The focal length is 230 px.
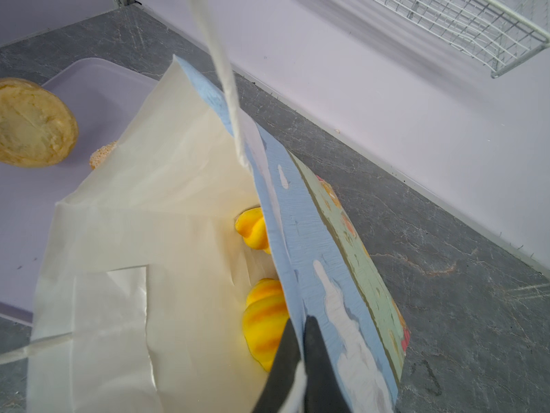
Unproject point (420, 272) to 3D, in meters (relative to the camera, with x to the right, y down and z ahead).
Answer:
(0.254, 0.108, 0.381)

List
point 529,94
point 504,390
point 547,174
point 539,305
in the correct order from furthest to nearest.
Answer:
point 539,305 → point 547,174 → point 504,390 → point 529,94

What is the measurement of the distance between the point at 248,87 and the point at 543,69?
1.605ft

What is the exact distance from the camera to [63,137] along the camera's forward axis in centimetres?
35.0

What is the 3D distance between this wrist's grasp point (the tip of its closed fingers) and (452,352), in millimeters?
389

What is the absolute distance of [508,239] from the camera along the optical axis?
0.450 metres

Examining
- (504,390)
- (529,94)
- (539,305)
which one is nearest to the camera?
(529,94)

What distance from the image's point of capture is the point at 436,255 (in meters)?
0.400

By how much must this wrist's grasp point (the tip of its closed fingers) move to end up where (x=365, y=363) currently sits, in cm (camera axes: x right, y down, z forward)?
(4.0, 3.3, 2.9)

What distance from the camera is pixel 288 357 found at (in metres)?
0.070

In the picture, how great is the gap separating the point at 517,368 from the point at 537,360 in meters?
0.050

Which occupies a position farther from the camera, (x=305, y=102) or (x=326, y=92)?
(x=305, y=102)

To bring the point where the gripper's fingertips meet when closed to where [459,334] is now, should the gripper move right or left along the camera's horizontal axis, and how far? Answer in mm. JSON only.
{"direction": "right", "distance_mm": 286}

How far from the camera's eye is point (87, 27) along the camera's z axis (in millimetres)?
516

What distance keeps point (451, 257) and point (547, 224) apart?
0.664 ft

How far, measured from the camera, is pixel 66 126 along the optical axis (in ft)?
1.150

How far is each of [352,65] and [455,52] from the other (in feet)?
0.526

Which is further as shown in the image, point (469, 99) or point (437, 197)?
point (437, 197)

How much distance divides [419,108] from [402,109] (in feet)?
0.095

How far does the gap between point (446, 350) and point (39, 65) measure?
81.7cm

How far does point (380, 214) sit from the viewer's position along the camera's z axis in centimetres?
41.9

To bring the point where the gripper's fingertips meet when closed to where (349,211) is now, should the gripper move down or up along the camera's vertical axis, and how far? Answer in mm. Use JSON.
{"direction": "up", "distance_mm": 39}

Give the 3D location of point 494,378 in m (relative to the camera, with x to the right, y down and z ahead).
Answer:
(0.334, 0.244, 0.324)

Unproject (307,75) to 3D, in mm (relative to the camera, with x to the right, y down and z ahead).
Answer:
(70, -256, 468)

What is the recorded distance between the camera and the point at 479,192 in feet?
1.384

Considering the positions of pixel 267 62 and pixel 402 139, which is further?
pixel 267 62

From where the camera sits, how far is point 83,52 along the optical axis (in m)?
0.484
